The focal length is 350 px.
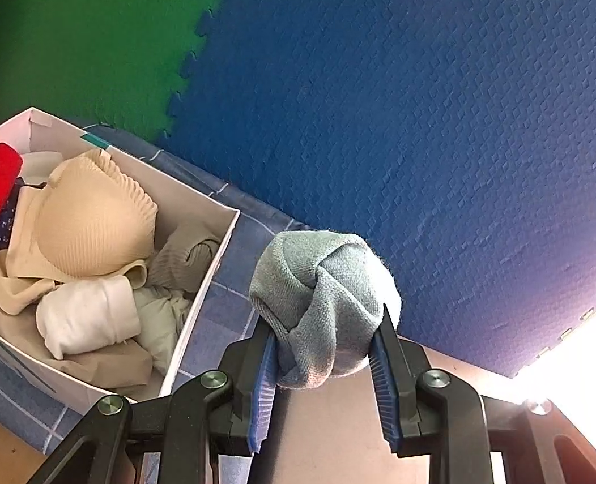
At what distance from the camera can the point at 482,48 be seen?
378 mm

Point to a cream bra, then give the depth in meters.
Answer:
(94, 219), 0.290 meters

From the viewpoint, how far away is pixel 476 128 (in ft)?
1.49

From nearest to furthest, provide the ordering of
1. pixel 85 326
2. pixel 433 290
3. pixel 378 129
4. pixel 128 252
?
pixel 85 326 < pixel 128 252 < pixel 378 129 < pixel 433 290

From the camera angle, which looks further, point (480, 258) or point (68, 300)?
point (480, 258)

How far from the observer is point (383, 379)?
86mm

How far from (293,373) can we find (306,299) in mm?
25

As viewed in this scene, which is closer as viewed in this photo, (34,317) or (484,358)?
(34,317)

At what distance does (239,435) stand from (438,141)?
50.9 cm

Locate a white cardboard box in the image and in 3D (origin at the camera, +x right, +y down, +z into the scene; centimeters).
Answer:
[191, 326], at (-8.1, 6.4, 25.3)

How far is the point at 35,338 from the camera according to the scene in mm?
221

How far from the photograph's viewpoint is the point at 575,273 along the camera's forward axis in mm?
552

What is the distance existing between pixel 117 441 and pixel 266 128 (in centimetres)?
51.1

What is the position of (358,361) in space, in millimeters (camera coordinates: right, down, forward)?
(20, 40, 112)

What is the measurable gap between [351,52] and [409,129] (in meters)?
0.14

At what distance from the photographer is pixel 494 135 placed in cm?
45.3

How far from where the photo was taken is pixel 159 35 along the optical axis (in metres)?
0.46

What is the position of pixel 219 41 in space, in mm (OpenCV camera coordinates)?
(-122, -296, 452)

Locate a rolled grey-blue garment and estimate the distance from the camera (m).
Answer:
(324, 292), 0.103 m

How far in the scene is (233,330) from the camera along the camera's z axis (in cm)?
38.3
